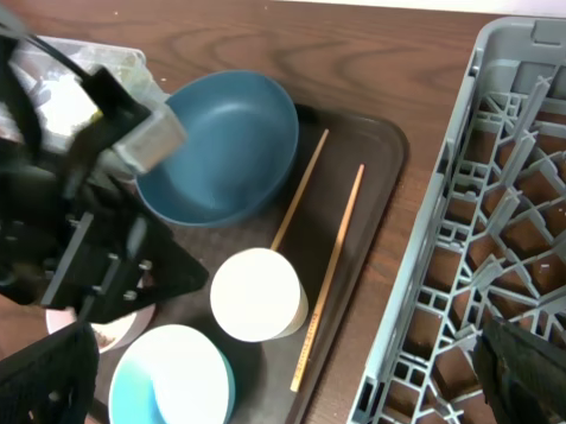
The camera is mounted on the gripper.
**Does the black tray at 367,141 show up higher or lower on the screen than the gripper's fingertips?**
Higher

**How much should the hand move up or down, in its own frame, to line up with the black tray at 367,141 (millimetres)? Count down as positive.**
+37

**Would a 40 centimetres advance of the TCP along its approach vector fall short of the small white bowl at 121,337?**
No

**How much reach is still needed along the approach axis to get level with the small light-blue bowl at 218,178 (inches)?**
14.7

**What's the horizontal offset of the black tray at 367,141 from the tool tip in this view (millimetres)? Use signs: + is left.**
-96

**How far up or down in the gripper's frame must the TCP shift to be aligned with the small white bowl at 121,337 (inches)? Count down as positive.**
+8.2

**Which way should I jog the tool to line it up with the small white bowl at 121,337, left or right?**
left

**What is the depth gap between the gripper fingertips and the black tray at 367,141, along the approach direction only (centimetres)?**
35.6

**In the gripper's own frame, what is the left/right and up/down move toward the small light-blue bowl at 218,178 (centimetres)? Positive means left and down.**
[+7.7, +8.8]

